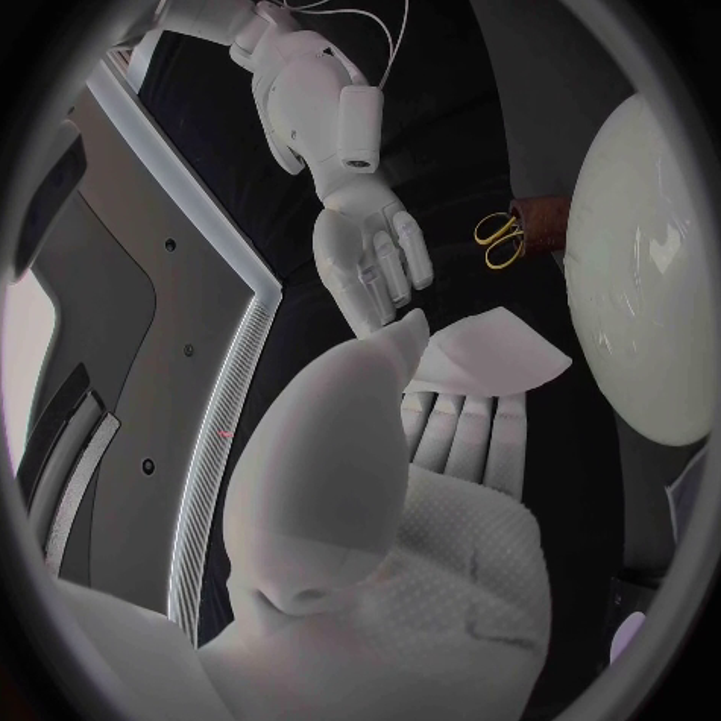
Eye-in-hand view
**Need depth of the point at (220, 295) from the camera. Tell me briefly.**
Approximately 124.7 cm.

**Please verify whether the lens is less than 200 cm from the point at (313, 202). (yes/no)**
yes

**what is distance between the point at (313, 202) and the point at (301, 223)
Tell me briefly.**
Straight line: 16.8 cm.

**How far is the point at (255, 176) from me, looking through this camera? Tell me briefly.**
Roughly 94.0 cm from the viewpoint.

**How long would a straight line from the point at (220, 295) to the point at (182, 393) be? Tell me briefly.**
Looks like 60.0 cm.

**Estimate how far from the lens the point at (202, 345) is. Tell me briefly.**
That's 115.7 cm.

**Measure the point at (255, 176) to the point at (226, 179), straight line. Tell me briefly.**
Looks like 26.9 cm.

